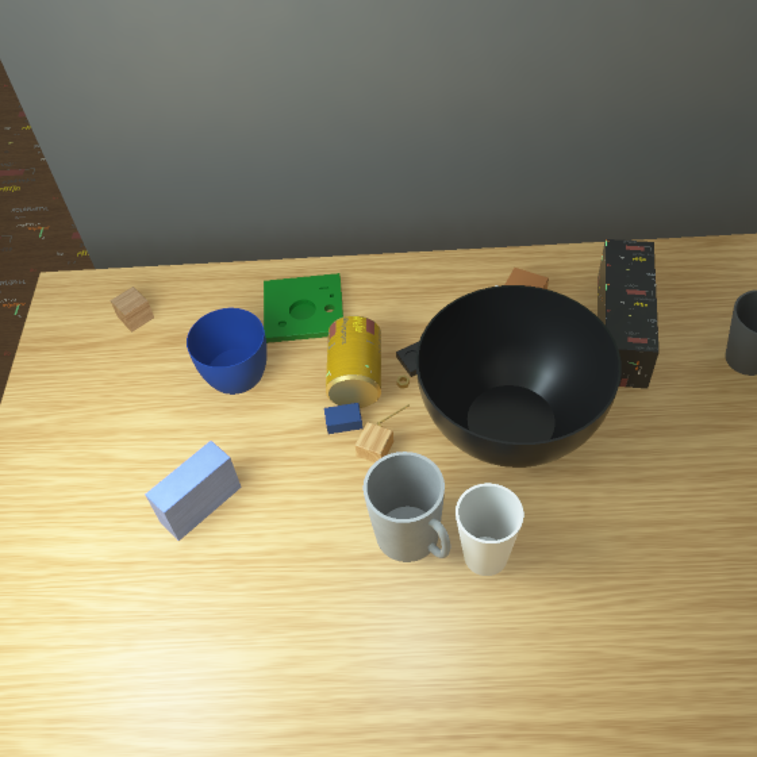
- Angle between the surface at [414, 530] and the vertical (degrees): 3
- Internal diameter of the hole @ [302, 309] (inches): 1.6
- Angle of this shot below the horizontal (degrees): 53
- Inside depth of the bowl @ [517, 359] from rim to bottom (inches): 5.1
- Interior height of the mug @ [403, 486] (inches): 4.3
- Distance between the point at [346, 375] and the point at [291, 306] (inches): 8.4
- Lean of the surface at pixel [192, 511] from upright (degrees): 0
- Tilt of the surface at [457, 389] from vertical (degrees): 42
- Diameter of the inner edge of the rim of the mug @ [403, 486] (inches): 3.3
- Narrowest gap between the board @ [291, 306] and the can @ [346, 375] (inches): 0.9
